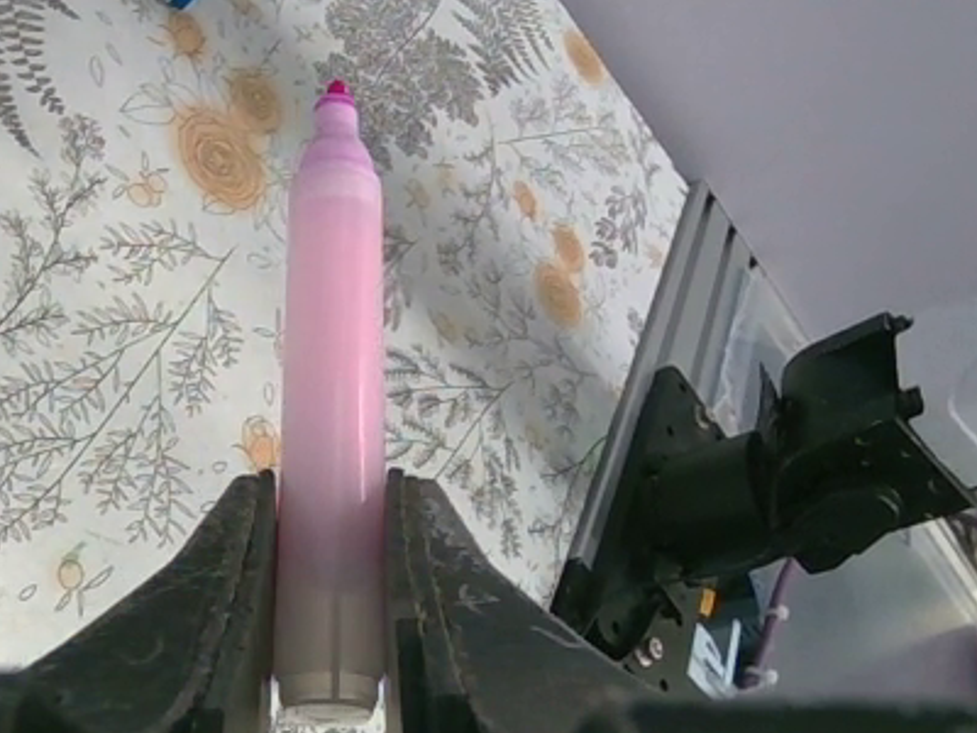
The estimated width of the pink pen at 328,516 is 1.3 cm.
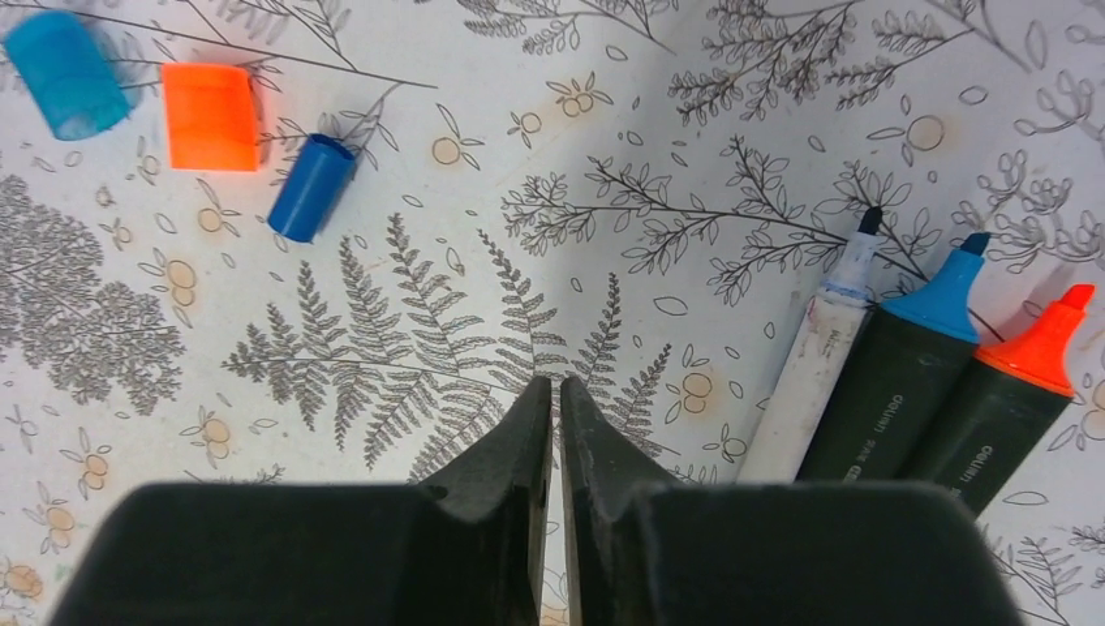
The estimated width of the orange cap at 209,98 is 2.6 cm.
